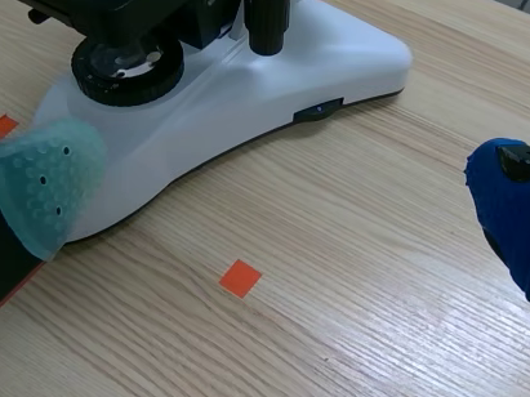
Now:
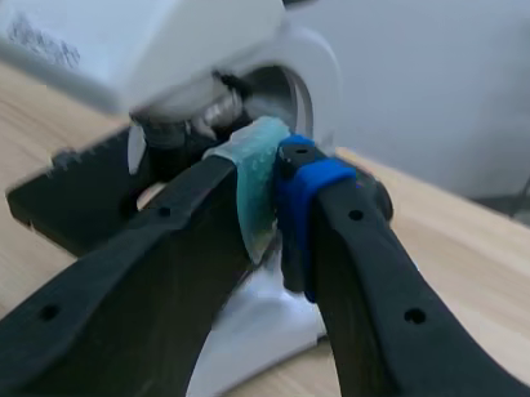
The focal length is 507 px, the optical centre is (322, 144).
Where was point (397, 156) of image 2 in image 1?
out of view
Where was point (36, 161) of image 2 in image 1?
out of view
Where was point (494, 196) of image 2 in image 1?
hidden
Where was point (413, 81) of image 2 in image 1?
out of view
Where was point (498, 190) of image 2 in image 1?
hidden
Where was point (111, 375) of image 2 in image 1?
on the gripper
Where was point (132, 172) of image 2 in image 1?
out of view
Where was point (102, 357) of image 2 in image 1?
on the gripper
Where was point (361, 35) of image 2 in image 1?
out of view
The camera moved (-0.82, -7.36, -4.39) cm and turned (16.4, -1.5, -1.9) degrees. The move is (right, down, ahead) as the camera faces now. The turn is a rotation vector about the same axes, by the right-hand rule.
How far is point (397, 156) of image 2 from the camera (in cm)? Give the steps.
Same point in image 1: out of view, so can't triangulate
Depth by eye ≈ 152.0 cm
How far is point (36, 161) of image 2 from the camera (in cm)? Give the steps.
Same point in image 1: out of view, so can't triangulate
Depth by eye ≈ 58.8 cm
